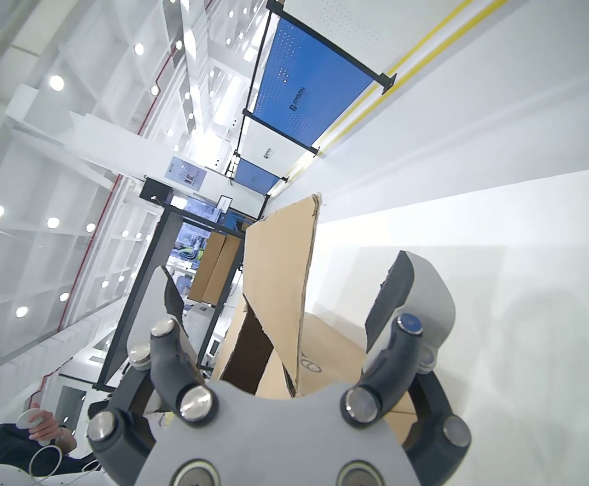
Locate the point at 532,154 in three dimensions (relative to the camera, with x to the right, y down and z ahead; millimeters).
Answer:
(850, -304, 724)

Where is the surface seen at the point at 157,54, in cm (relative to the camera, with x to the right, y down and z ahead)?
(-257.9, -354.8, 398.1)

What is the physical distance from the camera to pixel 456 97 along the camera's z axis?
1176 millimetres

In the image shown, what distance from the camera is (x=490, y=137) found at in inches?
35.61

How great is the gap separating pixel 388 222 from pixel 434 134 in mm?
1215

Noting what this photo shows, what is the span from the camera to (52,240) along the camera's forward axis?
3.41 metres

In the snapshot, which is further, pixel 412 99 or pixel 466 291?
pixel 412 99

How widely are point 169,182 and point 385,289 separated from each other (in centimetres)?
409.6

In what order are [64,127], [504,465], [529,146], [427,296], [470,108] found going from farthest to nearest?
[64,127]
[470,108]
[529,146]
[504,465]
[427,296]

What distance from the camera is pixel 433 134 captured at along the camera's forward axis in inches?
48.68

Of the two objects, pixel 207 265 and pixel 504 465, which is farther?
pixel 207 265

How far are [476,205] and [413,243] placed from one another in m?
0.09

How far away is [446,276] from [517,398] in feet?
0.40

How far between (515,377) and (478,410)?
0.04 metres

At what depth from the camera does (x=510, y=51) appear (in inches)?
36.71

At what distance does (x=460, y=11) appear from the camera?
131.9 cm

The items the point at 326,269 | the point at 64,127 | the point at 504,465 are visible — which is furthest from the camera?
the point at 64,127

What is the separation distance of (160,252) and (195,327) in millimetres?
336

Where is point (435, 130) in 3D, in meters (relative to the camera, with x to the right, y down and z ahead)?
(0.818, -0.622, 1.228)

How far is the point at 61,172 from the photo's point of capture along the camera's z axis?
3264 mm

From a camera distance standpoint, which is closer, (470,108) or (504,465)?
(504,465)

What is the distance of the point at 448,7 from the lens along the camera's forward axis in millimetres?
1290

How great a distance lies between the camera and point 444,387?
0.20 metres
